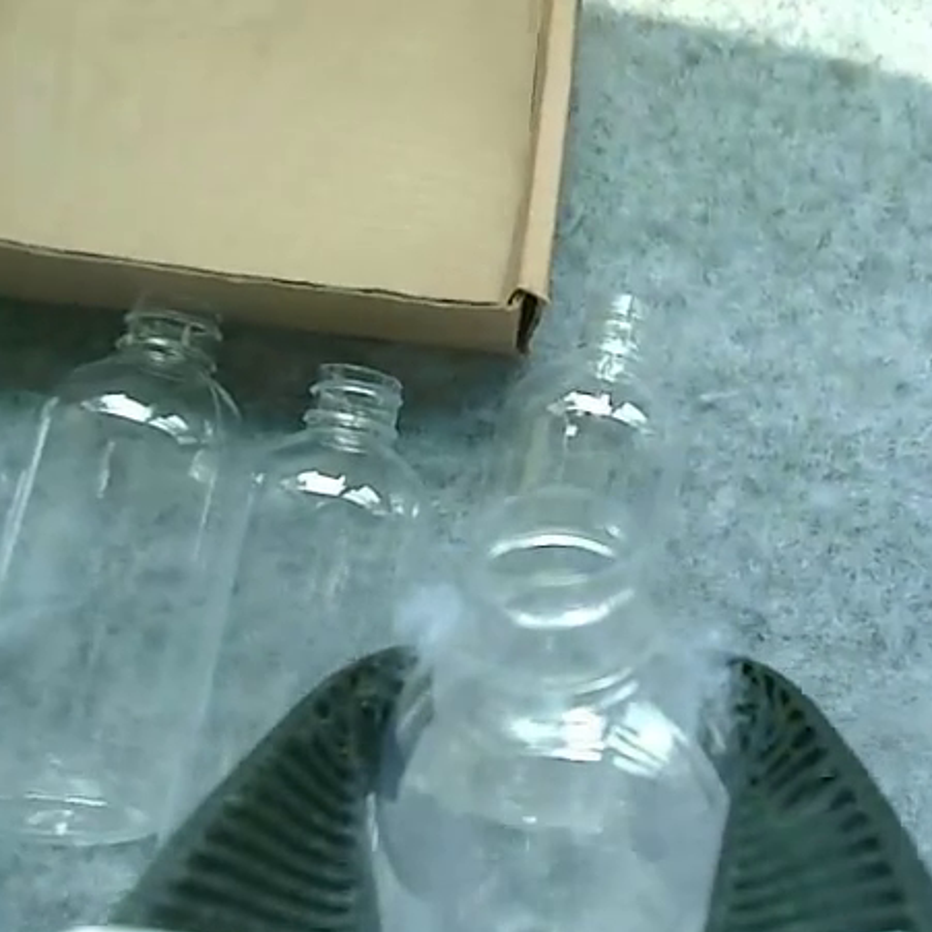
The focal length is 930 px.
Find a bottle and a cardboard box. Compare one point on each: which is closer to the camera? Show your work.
Bottle: at (85, 672), depth ≈ 20.5 cm
Cardboard box: at (337, 166), depth ≈ 22.7 cm
Compare the depths: 20.5 < 22.7
Closer: bottle
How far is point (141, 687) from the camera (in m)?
0.206
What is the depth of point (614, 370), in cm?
22.7
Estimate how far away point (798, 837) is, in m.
0.091
